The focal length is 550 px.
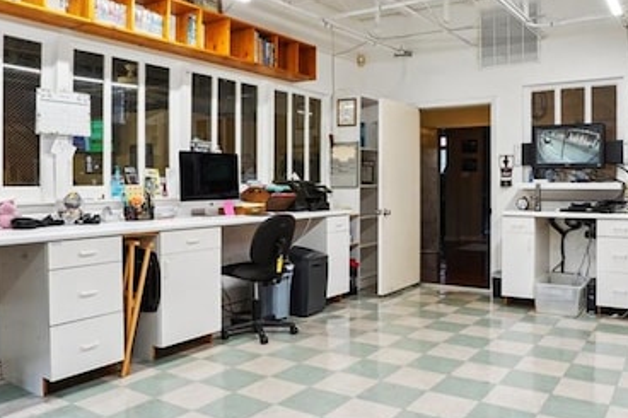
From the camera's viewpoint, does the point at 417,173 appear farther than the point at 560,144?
Yes

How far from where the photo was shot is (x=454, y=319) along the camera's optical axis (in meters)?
5.01

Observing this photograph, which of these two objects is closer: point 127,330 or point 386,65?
point 127,330

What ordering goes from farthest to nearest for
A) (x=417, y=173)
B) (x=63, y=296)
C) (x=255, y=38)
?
(x=417, y=173)
(x=255, y=38)
(x=63, y=296)

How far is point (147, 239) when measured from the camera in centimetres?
389

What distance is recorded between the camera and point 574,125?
5.46 m

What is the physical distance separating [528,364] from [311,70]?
3.64 meters

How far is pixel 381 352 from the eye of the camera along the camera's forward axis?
4075mm

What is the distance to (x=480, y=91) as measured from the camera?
6205 millimetres

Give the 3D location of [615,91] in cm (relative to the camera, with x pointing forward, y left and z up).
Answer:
(543, -312, 122)

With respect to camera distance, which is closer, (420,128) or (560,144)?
(560,144)

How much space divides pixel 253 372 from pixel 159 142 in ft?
6.92

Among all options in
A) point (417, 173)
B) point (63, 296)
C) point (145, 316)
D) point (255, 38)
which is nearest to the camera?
point (63, 296)

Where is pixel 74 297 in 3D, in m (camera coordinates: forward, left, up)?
(3.39, 1.41, -0.52)

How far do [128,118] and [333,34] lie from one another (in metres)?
3.05

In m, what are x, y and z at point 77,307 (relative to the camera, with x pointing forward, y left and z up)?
(3.40, 1.40, -0.59)

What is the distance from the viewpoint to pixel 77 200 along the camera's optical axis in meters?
3.91

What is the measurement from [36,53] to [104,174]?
95 cm

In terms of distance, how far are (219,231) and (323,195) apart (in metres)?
1.58

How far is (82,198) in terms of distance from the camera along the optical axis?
4.07 meters

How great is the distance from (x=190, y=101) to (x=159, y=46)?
23.1 inches

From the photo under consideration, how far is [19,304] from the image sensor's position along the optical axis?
11.4 feet

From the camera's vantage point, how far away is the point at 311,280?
5165 mm
